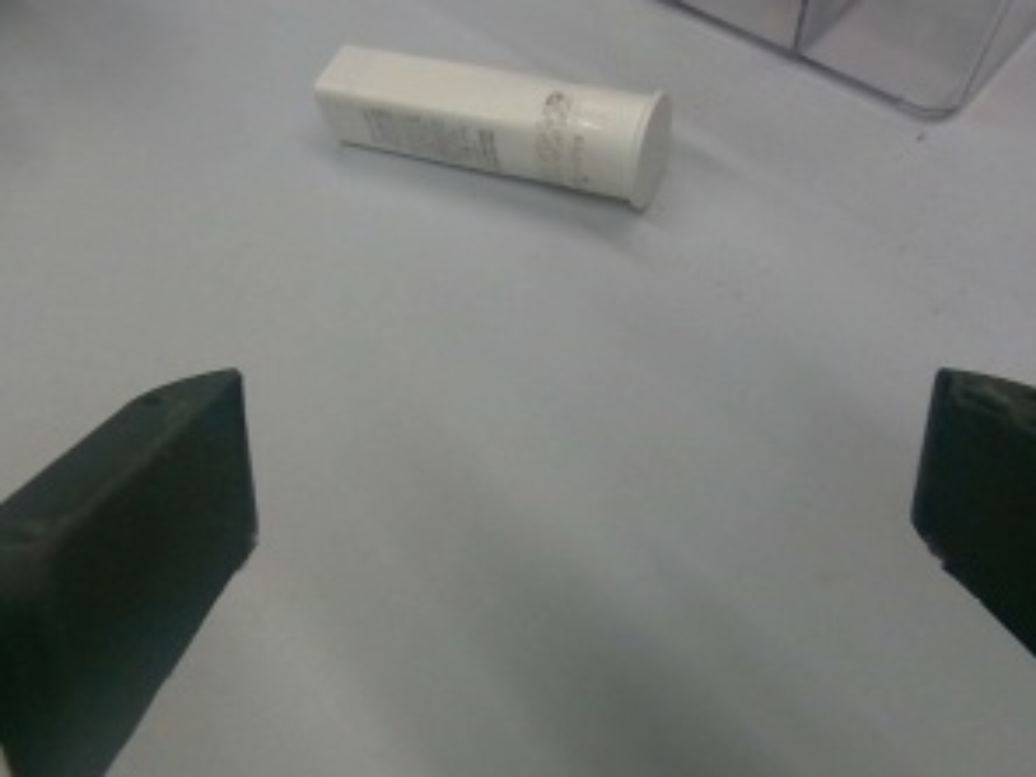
From the image, the width of the tube is estimated at 1.0 inches.
The length of the tube is about 3.6 inches.
Measured in 3D, the distance from the box at pixel (x=845, y=5) to the tube at pixel (x=495, y=124) is 4.0 inches.
